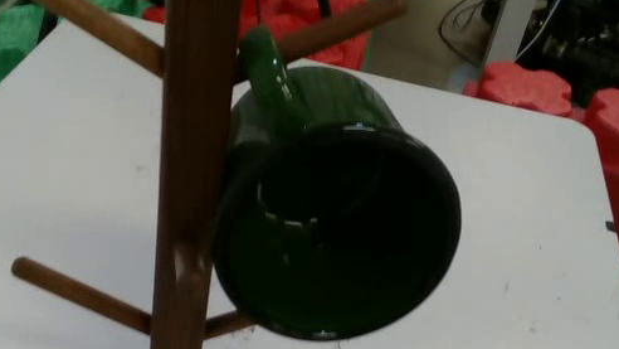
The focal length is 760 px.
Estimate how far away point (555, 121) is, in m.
0.858
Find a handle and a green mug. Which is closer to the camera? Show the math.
Handle: at (287, 114), depth ≈ 25.7 cm
Green mug: at (337, 237), depth ≈ 34.5 cm
Depths: 25.7 < 34.5
Answer: handle
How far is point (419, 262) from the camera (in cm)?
30.2
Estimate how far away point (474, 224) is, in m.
0.688
